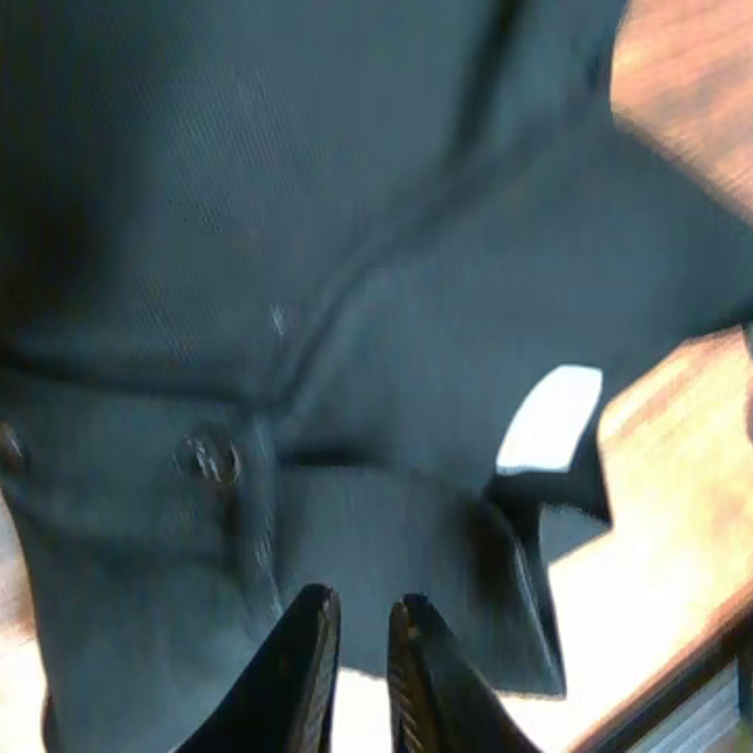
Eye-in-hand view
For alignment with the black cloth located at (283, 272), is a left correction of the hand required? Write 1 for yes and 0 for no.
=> 1
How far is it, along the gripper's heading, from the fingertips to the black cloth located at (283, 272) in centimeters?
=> 11.2
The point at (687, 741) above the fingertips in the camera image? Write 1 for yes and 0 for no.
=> 0
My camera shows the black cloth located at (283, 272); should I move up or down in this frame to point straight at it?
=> up
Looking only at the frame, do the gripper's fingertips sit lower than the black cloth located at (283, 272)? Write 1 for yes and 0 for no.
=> 1
